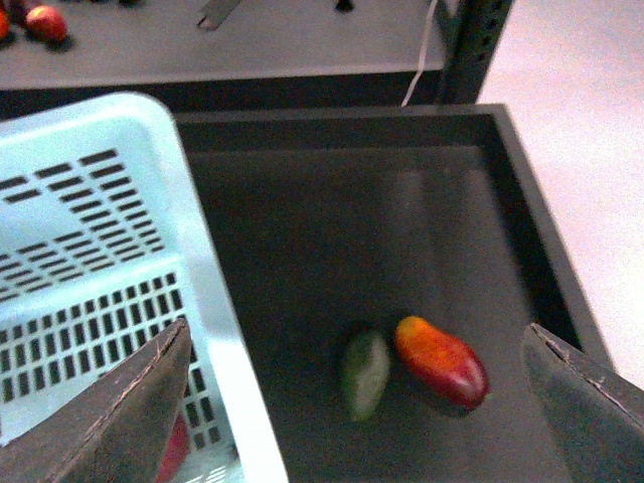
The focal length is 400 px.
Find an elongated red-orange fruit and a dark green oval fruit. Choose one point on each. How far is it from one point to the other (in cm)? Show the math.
Elongated red-orange fruit: pixel (441, 361), depth ~ 45.1 cm
Dark green oval fruit: pixel (364, 373), depth ~ 44.9 cm
Gap in the image plane ~ 8.7 cm
Depth gap = 45.1 - 44.9 = 0.2 cm
Distance = sqrt(gap in the image plane**2 + depth gap**2) = sqrt(8.7**2 + 0.2**2) = 8.7 cm
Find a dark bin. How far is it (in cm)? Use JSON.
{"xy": [524, 201], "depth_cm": 55.9}
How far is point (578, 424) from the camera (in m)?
0.080
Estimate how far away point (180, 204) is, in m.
0.230
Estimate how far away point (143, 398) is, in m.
0.076
